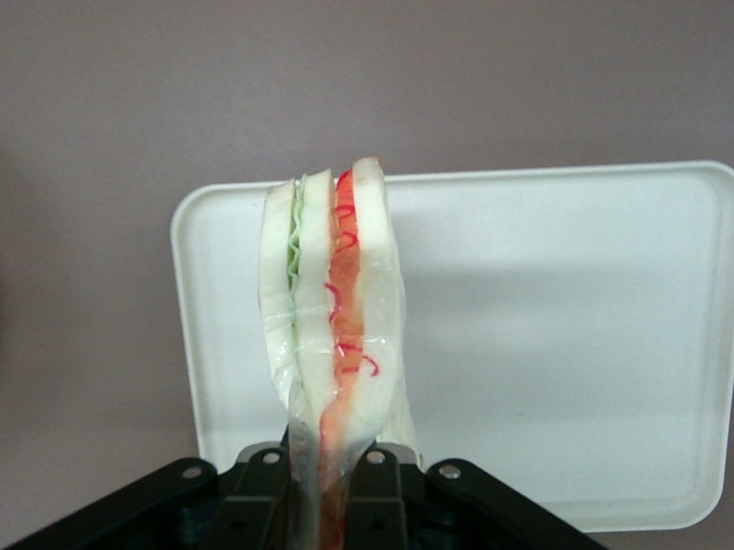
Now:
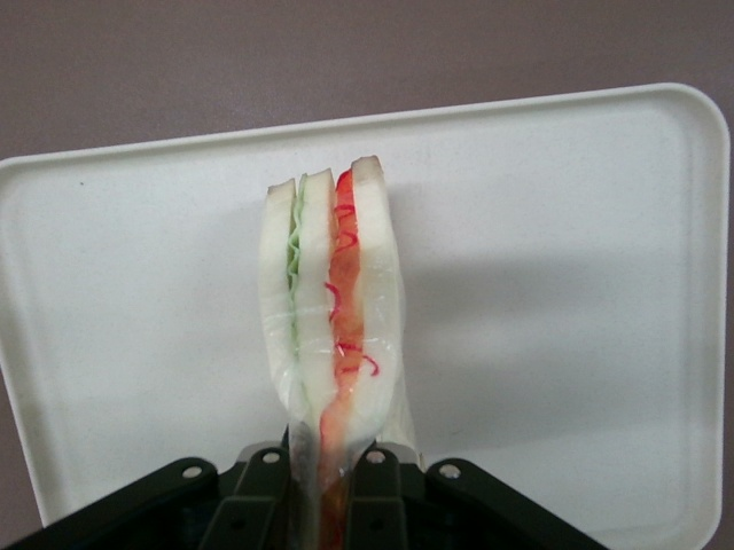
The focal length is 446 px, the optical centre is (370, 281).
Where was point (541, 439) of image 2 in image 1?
[586, 423]
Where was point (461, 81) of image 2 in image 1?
[550, 147]
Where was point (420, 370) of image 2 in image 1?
[497, 363]
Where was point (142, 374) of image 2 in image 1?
hidden
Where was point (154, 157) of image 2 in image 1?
hidden
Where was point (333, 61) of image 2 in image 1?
[455, 125]
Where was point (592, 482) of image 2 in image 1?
[622, 460]
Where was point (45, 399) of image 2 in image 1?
[208, 366]
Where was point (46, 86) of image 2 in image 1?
[237, 131]
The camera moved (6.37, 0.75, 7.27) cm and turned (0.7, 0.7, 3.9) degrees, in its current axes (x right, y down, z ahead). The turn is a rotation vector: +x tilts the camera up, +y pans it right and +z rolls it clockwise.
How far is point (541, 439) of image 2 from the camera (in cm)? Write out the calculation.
In image 1: (586, 423)
Lens distortion: small
Without the rotation = (586, 423) rotated by (-0.7, -0.7, -3.9) degrees = (589, 413)
Parallax in x = 589 - 541 = 48 px
Pixels from centre = 589 - 370 = 219 px
Depth = (focal length * move right - pixels from centre * move ahead) / parallax = (446 * 6.37 - 219 * 7.27) / 48 = (2841.02 - 1592.13) / 48 = 1248.89 / 48 = 26.0 cm
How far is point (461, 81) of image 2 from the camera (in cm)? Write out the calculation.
In image 1: (550, 147)
Lens distortion: small
Without the rotation = (550, 147) rotated by (-0.7, -0.7, -3.9) degrees = (534, 142)
Parallax in x = 534 - 461 = 73 px
Pixels from centre = 534 - 370 = 164 px
Depth = (focal length * move right - pixels from centre * move ahead) / parallax = (446 * 6.37 - 164 * 7.27) / 73 = (2841.02 - 1192.28) / 73 = 1648.74 / 73 = 22.6 cm
